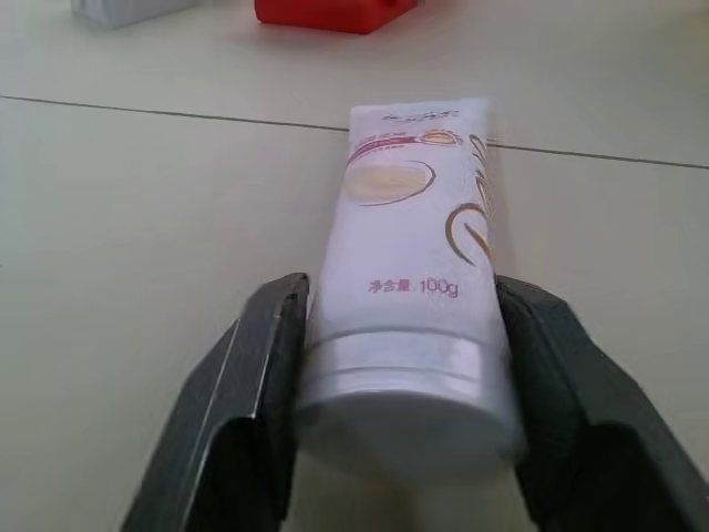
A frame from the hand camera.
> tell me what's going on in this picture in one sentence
a black gripper has its fingers around a white squeeze tube with red and gold print, with a red object and a whitish one further back on a pale tiled surface.
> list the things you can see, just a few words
white tube, red object, whitish object, black gripper fingers, tiled floor
> The surface at x=234, y=346 vs the surface at x=484, y=251, which is nearer the lens?
The surface at x=234, y=346.
> How far away from the viewer does the tube at x=410, y=300 sit? Round it.
Around 3 in.
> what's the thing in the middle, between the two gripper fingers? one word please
tube
